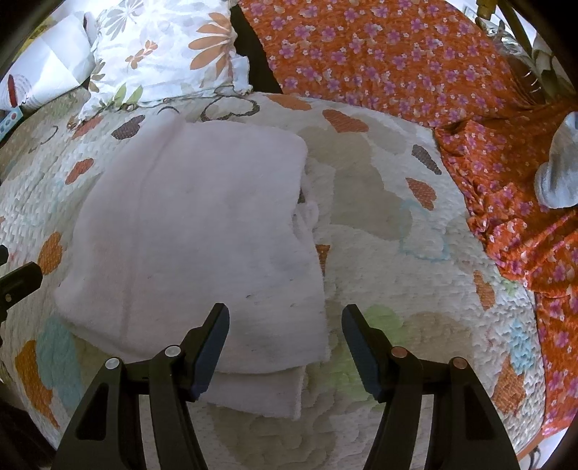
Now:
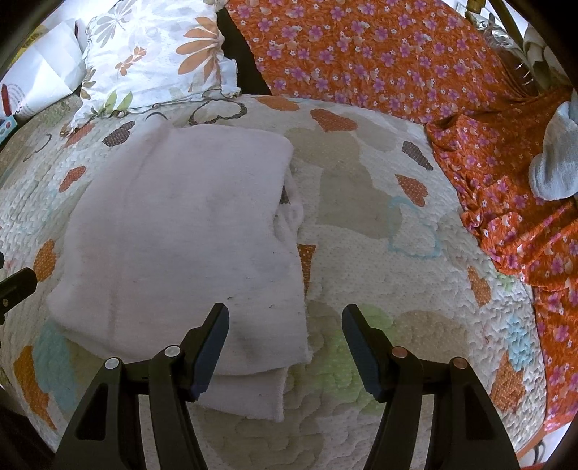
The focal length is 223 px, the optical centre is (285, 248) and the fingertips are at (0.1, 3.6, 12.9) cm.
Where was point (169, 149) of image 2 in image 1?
[184, 143]
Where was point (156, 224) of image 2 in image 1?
[172, 219]
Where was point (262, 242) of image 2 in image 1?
[282, 240]
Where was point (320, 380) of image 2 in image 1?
[334, 379]
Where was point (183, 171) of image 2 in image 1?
[198, 166]
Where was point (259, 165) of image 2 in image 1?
[276, 163]
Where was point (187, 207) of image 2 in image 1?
[204, 202]
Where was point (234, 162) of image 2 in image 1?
[251, 159]
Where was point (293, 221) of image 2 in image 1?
[310, 220]
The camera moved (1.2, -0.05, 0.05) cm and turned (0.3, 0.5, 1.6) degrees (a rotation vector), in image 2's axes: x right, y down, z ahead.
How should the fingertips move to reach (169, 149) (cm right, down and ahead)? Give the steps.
Same point in image 1: (184, 143)
Lens distortion: too large to triangulate
Depth ~ 19.5 cm
Right of the camera ~ -12.3 cm
Down from the camera ~ -10.5 cm
From the fingertips = (right, down, depth) - fingertips = (-12.3, -10.5, 19.5) - (0.1, 3.6, 12.9) = (-12.4, -14.1, 6.6) cm
Between the fingers? no
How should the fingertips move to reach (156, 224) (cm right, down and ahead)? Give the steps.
Same point in image 1: (172, 219)
Lens distortion: too large to triangulate
Depth ~ 14.8 cm
Right of the camera ~ -9.8 cm
Down from the camera ~ -1.8 cm
From the fingertips = (right, down, depth) - fingertips = (-9.8, -1.8, 14.8) - (0.1, 3.6, 12.9) = (-9.9, -5.4, 1.9) cm
Between the fingers? no
